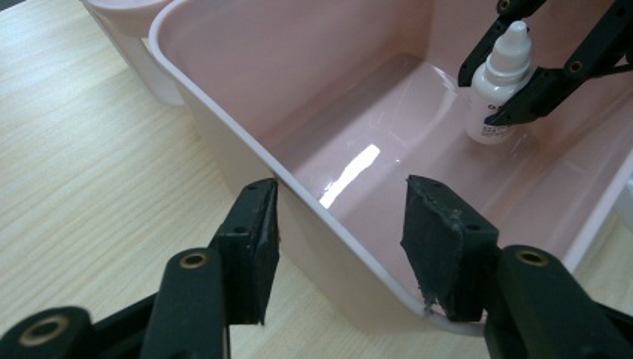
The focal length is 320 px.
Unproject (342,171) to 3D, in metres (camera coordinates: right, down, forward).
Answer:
(0.020, -0.006, 0.235)

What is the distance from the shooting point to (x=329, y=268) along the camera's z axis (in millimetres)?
119

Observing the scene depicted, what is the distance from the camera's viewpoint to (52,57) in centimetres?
28.9

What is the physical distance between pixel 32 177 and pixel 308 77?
211 mm

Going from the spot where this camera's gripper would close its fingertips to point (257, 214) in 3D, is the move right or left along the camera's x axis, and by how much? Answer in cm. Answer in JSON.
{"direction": "left", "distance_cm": 2.4}

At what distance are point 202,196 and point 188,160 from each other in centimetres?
3.3

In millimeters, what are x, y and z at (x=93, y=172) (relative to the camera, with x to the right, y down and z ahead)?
(-161, -5, 234)

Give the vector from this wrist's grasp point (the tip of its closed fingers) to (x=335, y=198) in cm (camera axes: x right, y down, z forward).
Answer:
(0.3, 0.7, 11.2)

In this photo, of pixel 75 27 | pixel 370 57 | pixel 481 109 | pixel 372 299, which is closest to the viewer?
pixel 372 299

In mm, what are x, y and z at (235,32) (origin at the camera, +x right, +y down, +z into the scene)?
(-39, -72, 158)

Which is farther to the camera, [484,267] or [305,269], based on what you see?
[305,269]

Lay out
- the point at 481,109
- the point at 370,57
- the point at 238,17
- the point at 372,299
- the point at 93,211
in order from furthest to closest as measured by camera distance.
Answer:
the point at 370,57 > the point at 93,211 > the point at 481,109 > the point at 238,17 > the point at 372,299

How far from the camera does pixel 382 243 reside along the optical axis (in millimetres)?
209

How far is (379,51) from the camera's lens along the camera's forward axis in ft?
0.894

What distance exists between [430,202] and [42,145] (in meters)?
0.288

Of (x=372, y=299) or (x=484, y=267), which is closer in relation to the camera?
(x=484, y=267)

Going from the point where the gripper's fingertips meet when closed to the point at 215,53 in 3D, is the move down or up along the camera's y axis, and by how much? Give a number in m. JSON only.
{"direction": "up", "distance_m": 0.068}

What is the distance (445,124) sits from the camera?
258mm

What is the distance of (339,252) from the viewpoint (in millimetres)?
85

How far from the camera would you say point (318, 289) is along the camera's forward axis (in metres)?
0.196

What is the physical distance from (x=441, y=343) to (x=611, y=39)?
0.168 meters

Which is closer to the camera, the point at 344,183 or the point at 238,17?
the point at 238,17

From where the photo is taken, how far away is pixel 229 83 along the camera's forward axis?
174mm

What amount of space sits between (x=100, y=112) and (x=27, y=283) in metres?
0.134

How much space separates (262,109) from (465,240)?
16.6cm

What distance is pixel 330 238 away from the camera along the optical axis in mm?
83

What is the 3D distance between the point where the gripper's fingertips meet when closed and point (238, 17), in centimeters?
10.6
